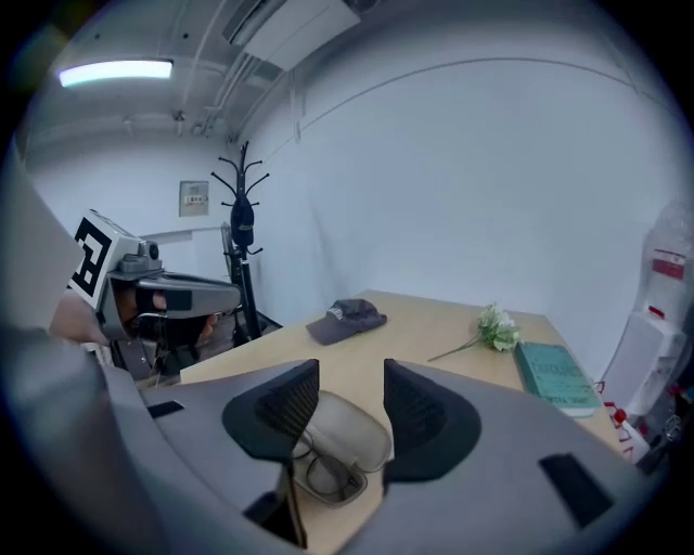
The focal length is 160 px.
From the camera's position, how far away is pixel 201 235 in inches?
90.56

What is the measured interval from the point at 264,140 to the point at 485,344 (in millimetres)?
3128

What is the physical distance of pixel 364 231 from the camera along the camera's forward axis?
3.741 feet

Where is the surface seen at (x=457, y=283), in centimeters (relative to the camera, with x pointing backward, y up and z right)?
(-83.6, -3.1, 61.6)

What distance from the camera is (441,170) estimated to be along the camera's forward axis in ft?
2.486

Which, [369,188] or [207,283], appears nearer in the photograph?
[207,283]

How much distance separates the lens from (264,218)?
2031 mm

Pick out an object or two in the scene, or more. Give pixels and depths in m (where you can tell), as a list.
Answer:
- case [352, 428]: 0.240 m
- glasses [325, 477]

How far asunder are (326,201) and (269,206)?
41.99 inches

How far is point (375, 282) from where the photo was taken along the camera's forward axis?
3.818ft

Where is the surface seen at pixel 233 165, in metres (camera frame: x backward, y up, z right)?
(-0.933, 0.843, -0.858)

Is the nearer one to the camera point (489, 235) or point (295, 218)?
point (489, 235)

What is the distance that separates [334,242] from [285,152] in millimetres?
1314

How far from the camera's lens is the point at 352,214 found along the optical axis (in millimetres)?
1171

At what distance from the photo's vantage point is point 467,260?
78.1cm

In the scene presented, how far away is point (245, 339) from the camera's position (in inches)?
46.12

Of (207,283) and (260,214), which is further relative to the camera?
(260,214)

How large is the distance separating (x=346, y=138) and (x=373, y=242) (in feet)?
2.893
